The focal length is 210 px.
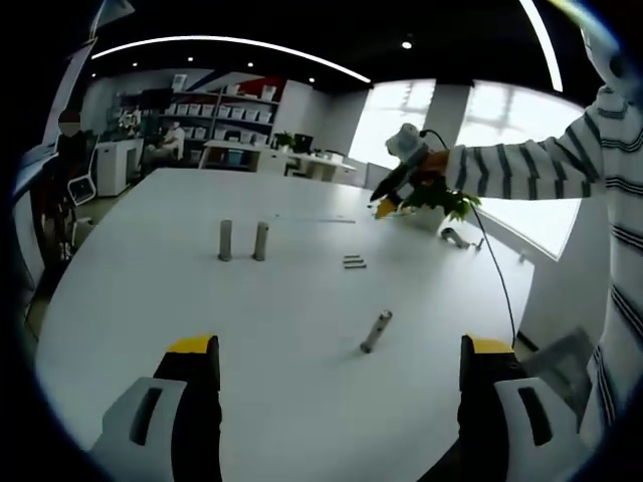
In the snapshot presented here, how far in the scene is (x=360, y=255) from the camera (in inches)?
18.71

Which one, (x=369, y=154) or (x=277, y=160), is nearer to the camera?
(x=277, y=160)

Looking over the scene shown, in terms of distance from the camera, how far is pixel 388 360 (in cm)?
23.1

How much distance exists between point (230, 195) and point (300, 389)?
0.598 meters

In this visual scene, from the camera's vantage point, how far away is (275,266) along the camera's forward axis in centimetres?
34.6

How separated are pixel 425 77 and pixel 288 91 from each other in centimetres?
327.2

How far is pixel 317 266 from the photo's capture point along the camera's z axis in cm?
38.6

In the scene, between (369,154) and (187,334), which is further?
(369,154)

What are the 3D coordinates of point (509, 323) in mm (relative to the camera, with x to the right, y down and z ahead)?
(422, 192, 363)

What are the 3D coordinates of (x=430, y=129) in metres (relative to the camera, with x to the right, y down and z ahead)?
(1.341, -1.662, 2.500)

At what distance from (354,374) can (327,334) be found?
0.062 m

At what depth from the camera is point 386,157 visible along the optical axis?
11.074ft

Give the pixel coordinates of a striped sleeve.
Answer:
(531, 167)

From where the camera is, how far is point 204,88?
3245 millimetres

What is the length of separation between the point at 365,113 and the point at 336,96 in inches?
59.96

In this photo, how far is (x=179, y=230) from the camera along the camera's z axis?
343 millimetres

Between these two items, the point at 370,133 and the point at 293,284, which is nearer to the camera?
the point at 293,284

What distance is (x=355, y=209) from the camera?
2.748 feet
